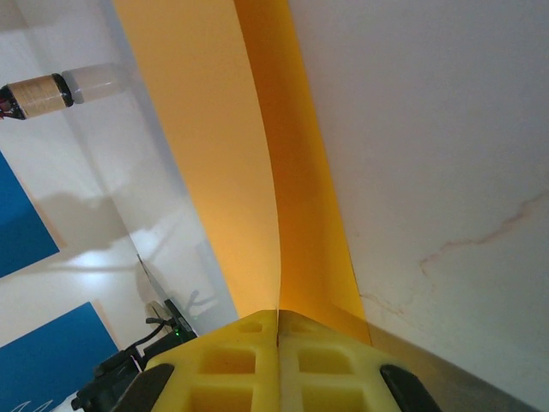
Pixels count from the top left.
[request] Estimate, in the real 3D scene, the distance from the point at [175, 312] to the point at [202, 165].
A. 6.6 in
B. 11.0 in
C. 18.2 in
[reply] C.
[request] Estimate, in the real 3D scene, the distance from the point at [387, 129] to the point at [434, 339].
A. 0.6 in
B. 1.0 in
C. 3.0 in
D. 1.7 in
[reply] D.
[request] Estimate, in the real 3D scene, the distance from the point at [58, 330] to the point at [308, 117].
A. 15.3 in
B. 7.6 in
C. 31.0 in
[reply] C.
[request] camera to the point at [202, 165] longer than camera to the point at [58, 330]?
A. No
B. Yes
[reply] A.
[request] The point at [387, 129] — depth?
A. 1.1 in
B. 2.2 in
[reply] B.
